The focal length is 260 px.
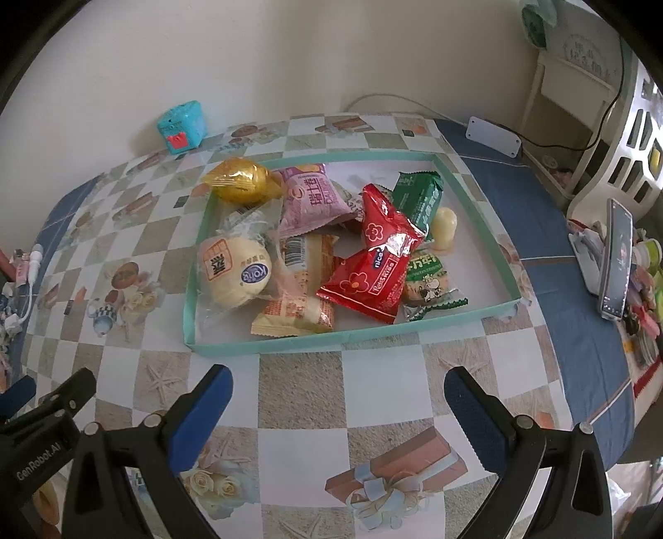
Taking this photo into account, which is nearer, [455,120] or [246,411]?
[246,411]

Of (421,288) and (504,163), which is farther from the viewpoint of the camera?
(504,163)

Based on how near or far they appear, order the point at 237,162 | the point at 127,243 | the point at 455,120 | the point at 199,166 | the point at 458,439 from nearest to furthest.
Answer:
the point at 458,439, the point at 237,162, the point at 127,243, the point at 199,166, the point at 455,120

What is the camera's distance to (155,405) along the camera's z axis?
0.554 ft

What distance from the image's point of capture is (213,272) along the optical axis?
179mm

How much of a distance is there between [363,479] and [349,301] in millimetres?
130

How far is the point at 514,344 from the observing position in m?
0.20

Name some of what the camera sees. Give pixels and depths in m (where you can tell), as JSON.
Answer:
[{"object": "shallow teal tray", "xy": [344, 337], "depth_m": 0.187}, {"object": "upright phone", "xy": [618, 257]}, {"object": "red packet", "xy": [379, 259], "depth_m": 0.163}, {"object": "power strip", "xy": [493, 137], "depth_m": 0.371}, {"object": "round bun", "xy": [234, 270], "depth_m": 0.169}, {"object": "small pale jelly cup", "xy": [444, 222], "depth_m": 0.221}]

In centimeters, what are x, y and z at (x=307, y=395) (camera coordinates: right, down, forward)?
(-2.1, 7.8, 18.1)

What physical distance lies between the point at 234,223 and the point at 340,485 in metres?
0.24

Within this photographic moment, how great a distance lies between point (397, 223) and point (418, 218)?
0.153 ft

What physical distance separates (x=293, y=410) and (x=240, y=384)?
4.8 cm

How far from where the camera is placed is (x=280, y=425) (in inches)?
6.64

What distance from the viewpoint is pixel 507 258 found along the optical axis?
0.25m

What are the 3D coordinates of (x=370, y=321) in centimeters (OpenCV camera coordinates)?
(2.9, 2.5, 21.1)

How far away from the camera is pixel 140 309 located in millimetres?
217

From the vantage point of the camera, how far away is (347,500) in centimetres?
13.6

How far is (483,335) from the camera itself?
0.20 meters
